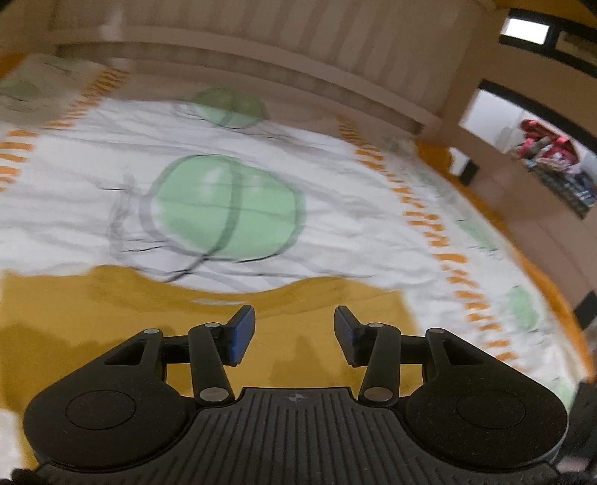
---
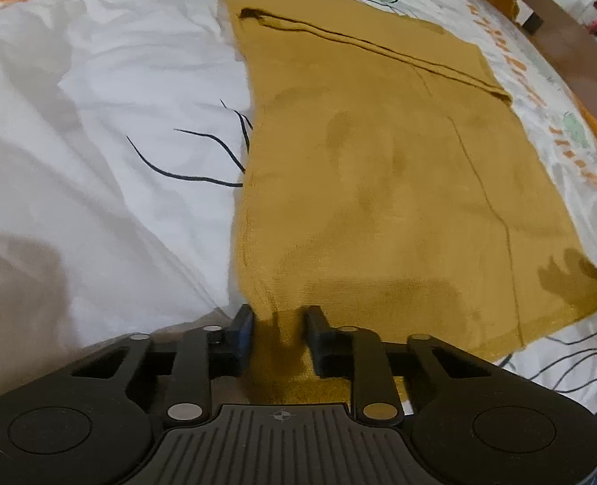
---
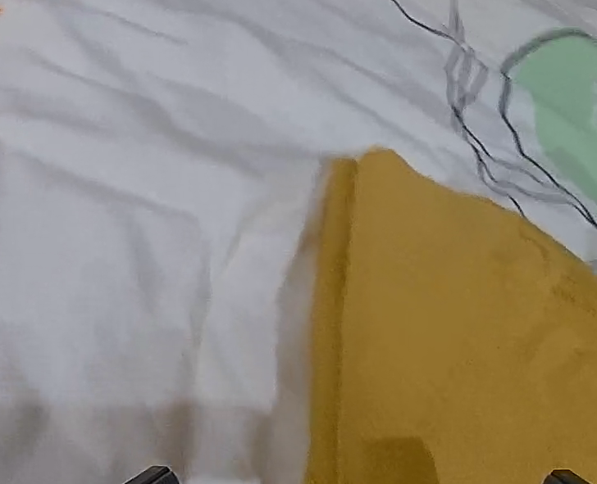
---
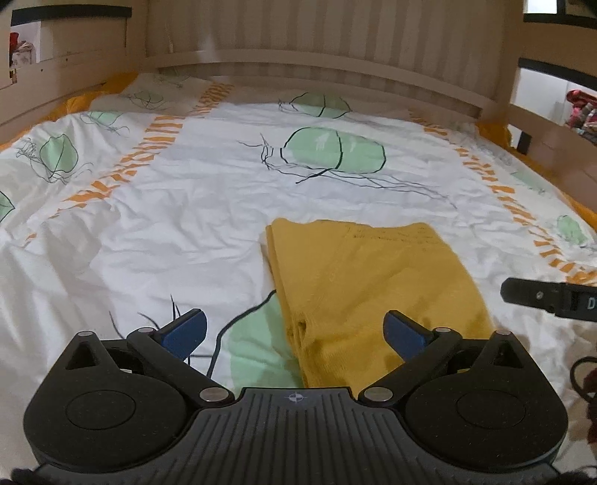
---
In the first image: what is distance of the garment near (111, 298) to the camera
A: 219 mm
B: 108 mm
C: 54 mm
A

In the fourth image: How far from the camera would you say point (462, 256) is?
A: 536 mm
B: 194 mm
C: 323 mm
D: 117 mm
C

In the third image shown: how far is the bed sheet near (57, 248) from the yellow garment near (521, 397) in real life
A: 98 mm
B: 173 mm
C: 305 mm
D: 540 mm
B

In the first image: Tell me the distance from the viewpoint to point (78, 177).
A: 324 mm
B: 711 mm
A

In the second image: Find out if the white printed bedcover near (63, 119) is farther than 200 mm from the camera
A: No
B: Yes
A

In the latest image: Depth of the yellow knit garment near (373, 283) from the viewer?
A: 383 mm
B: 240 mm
B

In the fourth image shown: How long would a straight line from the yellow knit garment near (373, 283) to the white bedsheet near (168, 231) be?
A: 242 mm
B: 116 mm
A

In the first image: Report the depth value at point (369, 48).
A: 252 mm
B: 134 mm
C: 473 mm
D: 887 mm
D

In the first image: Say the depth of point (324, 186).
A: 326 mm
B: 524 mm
B

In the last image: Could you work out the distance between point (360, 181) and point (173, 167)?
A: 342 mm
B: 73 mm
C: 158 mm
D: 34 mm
A

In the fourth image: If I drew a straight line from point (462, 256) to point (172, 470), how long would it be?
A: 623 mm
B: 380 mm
B

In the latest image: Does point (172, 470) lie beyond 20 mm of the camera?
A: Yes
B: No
A

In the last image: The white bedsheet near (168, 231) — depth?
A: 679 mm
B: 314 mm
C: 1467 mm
B

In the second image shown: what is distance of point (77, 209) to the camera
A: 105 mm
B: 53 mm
A

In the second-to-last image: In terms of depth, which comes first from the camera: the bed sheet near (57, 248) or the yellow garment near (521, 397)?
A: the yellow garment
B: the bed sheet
B

